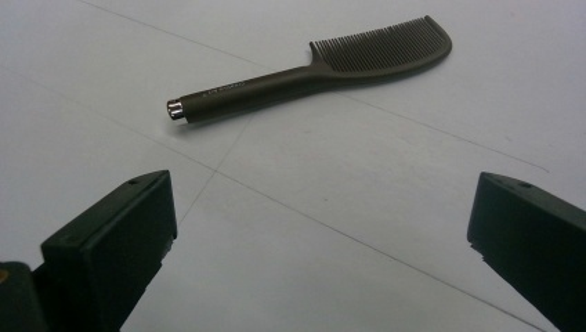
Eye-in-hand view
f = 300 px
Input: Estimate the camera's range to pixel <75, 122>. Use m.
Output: 0.223 meters
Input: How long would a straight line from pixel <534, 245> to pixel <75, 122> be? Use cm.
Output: 27.3 centimeters
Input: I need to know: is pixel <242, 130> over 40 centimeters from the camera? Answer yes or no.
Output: No
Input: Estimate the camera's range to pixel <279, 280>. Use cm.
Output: 16.8 centimeters
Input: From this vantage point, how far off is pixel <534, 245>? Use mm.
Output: 72 millimeters
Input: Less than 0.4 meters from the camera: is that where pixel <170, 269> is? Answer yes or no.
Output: Yes
